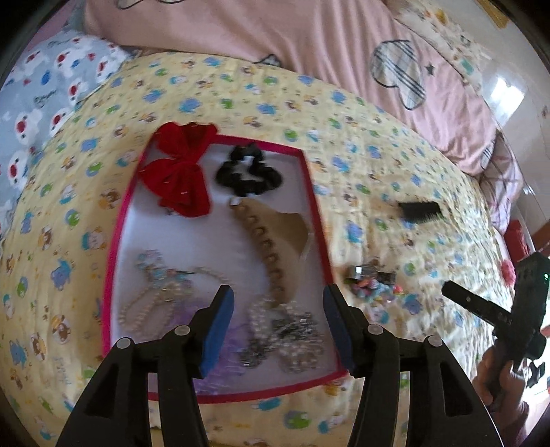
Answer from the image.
Of the two, the point at column 281, row 62 and the point at column 304, row 406, which one is farther back? Reply in plain English.

The point at column 281, row 62 is the more distant one.

Of the two, the point at column 204, row 369 and the point at column 342, row 142, which one is farther back? Reply in plain English.

The point at column 342, row 142 is the more distant one.

Of the two, the point at column 330, row 119 and the point at column 176, row 145, which one is farther back? Reply in plain English.

The point at column 330, row 119 is the more distant one.

